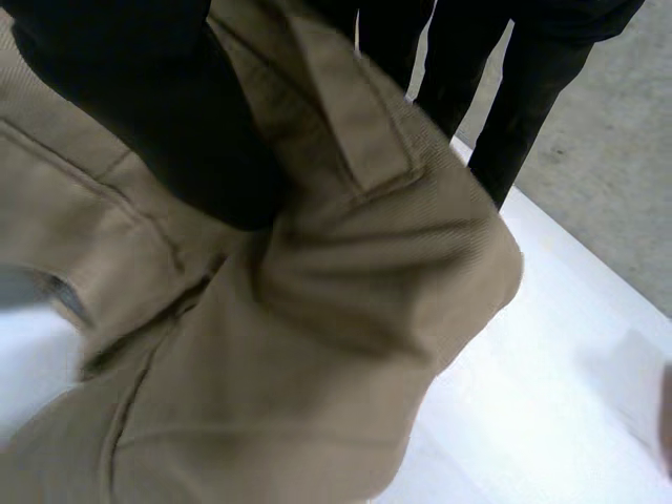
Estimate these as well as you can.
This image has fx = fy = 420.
How far is pixel x=438, y=470 from me, looking through this camera? About 17.1 cm
distance camera pixel x=653, y=160 About 54.3 cm
Tell me the distance from the camera to pixel x=624, y=242. About 58.1 cm
Any idea how far pixel x=438, y=470 is from pixel x=584, y=188? About 56.1 cm
Of pixel x=650, y=320 and pixel x=426, y=461, which has the smaller depth? Pixel x=426, y=461
From the camera, how far is pixel x=39, y=294? About 13.6 cm
